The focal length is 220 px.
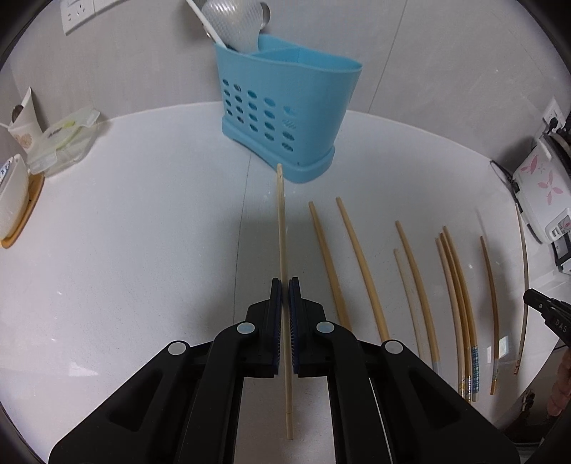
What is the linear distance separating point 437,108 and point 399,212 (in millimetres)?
278

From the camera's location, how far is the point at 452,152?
338 millimetres

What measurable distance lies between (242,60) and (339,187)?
6.97 inches

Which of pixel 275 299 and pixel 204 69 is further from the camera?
pixel 204 69

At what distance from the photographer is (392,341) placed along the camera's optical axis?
0.210 feet

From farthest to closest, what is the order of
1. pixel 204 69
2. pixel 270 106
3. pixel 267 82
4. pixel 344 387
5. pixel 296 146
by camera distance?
1. pixel 204 69
2. pixel 296 146
3. pixel 270 106
4. pixel 267 82
5. pixel 344 387

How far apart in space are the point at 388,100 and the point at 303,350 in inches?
16.21

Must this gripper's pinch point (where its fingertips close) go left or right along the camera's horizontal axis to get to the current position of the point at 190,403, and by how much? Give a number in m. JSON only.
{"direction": "left", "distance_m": 0.030}

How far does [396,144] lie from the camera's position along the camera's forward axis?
311mm

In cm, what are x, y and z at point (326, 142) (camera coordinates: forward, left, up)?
(21.1, -4.5, 9.6)

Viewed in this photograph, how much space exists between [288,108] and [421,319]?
0.243 metres

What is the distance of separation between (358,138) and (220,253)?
0.858ft

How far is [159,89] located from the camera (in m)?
0.277

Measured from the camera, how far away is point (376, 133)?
12.48 inches

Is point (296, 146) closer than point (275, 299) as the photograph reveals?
No

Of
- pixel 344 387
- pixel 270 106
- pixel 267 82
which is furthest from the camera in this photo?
pixel 270 106

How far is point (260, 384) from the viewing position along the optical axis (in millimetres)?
147

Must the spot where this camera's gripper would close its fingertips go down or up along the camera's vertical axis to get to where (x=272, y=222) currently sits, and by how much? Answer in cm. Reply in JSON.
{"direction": "up", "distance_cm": 4.7}

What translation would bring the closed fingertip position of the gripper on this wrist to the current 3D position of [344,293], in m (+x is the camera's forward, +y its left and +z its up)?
(0.059, -0.057, -0.019)

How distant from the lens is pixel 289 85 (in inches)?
5.99

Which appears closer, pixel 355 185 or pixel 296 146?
pixel 296 146

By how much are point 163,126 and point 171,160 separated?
0.324ft

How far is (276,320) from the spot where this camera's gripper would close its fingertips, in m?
0.047

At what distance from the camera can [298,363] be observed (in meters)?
0.065

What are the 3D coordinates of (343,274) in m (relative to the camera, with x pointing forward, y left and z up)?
(0.199, -0.057, -0.037)

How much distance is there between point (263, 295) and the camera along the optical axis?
0.184 meters

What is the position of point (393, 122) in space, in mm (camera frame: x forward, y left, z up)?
(346, -214, 216)
